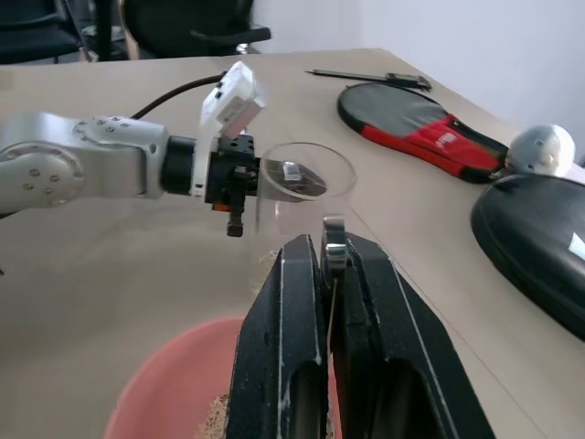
Operator: How much distance separates the camera from the spot at pixel (462, 110) (cm)?
Robot: 63.6
Operator: What's the camera's distance to the spot at pixel (534, 299) (cm)?
Robot: 32.7
Operator: At what distance from the camera does the spot at pixel (388, 307) appear (cm)?
Robot: 6.3
Operator: At what distance from the camera does the spot at pixel (501, 235) appear (cm)?
Robot: 36.2
Operator: I want to know how far the spot at pixel (211, 388) is from the camera. Give it in cm.
Robot: 22.3
